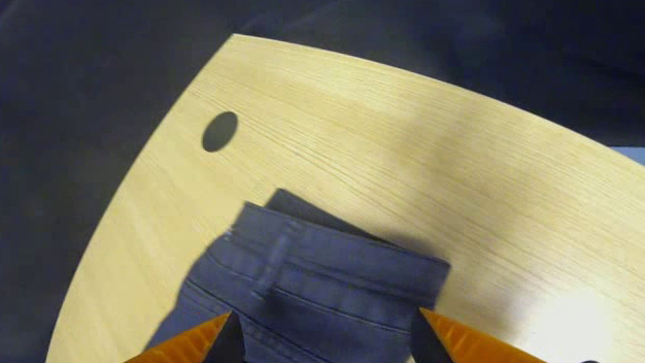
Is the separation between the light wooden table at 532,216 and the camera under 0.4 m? Yes.
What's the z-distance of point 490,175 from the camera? 0.212 m or so.
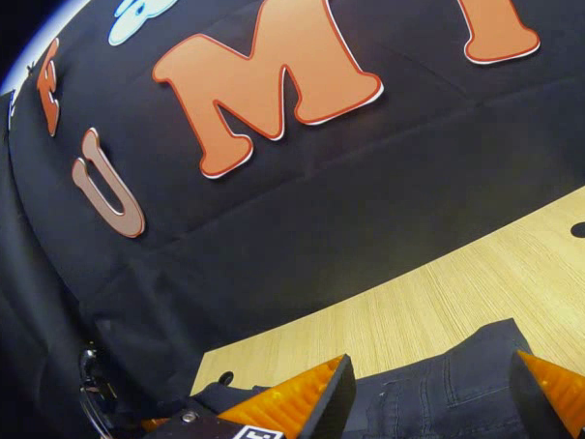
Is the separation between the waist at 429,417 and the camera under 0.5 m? Yes.
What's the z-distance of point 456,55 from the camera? 0.387 m or so.
